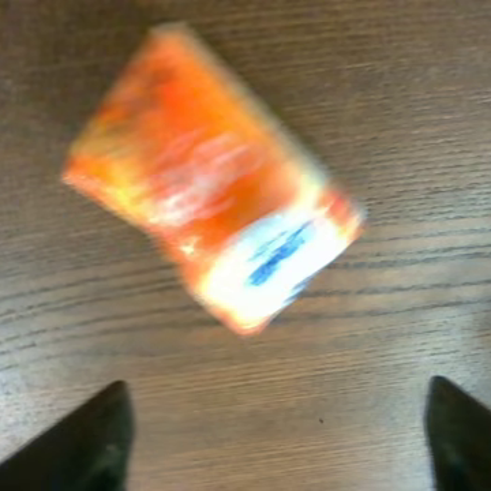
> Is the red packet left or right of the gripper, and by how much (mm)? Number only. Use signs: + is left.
24
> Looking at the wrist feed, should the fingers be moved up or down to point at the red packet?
up
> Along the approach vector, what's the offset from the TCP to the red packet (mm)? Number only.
44
